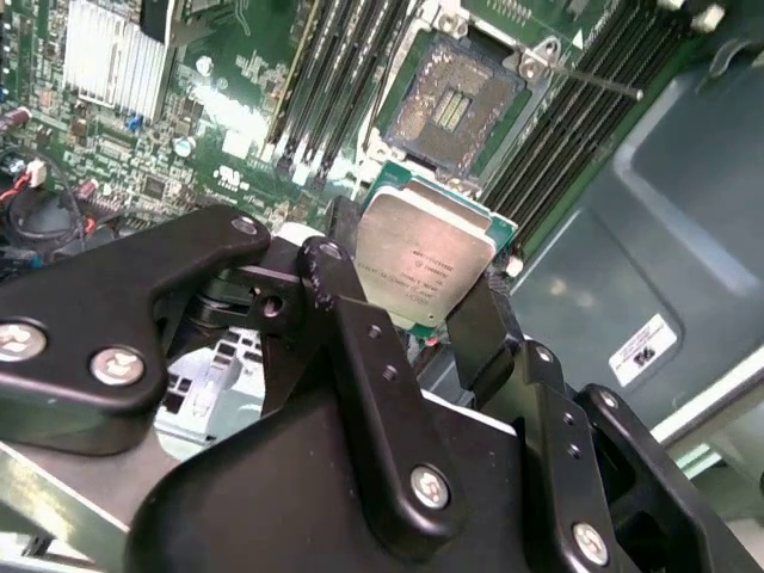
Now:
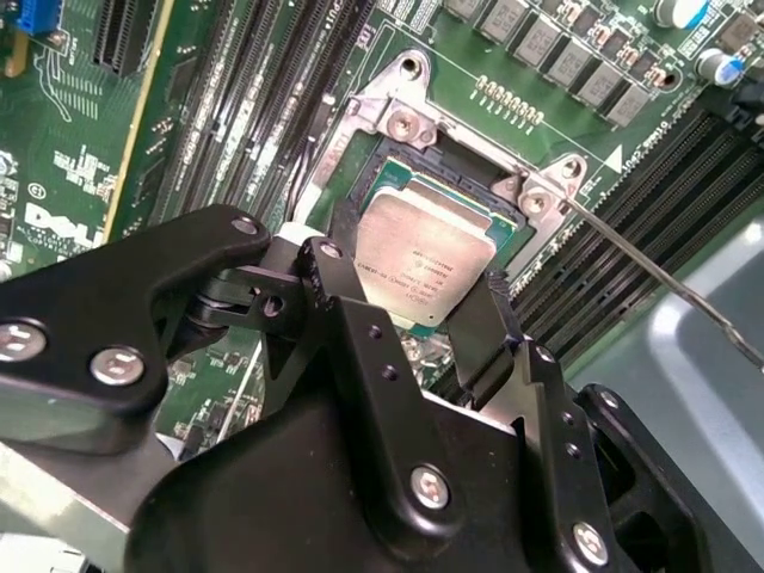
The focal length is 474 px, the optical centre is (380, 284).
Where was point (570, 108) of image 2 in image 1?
[547, 6]
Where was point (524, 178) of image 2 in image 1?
[522, 53]
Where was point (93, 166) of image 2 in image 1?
[259, 64]
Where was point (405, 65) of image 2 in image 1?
out of view
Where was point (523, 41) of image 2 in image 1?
out of view
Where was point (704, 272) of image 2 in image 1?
[646, 119]
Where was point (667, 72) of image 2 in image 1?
out of view
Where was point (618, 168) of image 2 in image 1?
[581, 46]
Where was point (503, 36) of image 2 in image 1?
out of view
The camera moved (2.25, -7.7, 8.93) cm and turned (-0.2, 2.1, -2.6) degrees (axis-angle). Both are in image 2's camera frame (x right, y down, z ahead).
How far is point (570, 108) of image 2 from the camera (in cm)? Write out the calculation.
In image 1: (547, 6)
Lens distortion: small
Corrected for the turn = (547, 6) rotated by (0.2, -2.1, 2.6) degrees = (540, 15)
Disparity in y = 15 − 108 = -93 px
Pixels from centre = 15 − 284 = -269 px
Depth = (focal length × move down − pixels from centre × move ahead) ÷ disparity = (474 × (-7.7) − (-269) × 8.93) ÷ (-93) = (-3649.8 − (-2402.17)) ÷ (-93) = -1247.63 ÷ (-93) = 13.4 cm
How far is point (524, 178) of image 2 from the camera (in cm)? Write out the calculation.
In image 1: (522, 53)
Lens distortion: small
Corrected for the turn = (522, 53) rotated by (0.2, -2.1, 2.6) degrees = (514, 60)
Disparity in y = 60 − 178 = -118 px
Pixels from centre = 60 − 284 = -224 px
Depth = (focal length × move down − pixels from centre × move ahead) ÷ disparity = (474 × (-7.7) − (-224) × 8.93) ÷ (-118) = (-3649.8 − (-2000.32)) ÷ (-118) = -1649.48 ÷ (-118) = 14.0 cm
